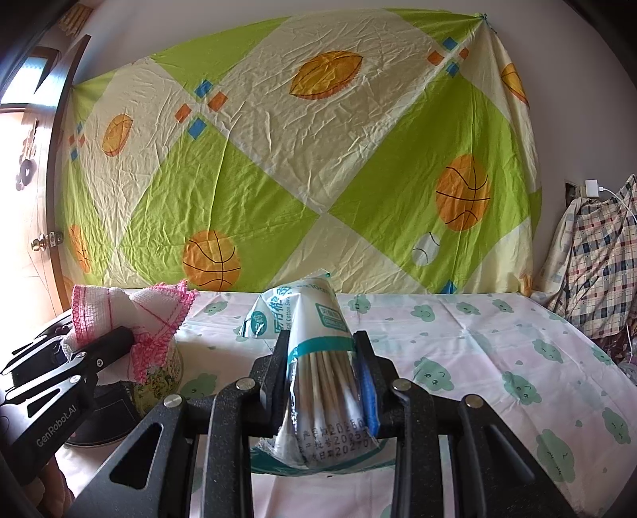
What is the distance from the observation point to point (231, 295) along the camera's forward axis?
1.690ft

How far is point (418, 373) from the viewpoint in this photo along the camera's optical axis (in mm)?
255

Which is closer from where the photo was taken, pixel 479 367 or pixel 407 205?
pixel 479 367

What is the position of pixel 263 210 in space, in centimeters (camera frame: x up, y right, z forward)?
(12.4, -11.1, 45.3)

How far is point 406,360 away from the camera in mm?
283

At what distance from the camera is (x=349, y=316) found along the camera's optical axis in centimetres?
41.4

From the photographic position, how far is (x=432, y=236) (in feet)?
1.51

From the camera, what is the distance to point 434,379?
24.1 centimetres

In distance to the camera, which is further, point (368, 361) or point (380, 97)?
point (380, 97)

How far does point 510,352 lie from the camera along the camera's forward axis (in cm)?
25.6

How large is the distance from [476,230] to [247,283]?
51.3 cm

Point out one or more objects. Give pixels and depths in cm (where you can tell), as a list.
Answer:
- floral-patterned tin (163, 379): 20.5 cm
- plaid bag (596, 254)

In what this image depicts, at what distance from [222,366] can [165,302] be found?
159 millimetres

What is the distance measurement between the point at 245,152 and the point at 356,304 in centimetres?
36.6

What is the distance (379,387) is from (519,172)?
1.846 ft

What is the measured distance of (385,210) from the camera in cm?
45.9

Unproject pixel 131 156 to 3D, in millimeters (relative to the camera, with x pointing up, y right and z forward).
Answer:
(294, -475, 421)

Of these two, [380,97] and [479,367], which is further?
[380,97]
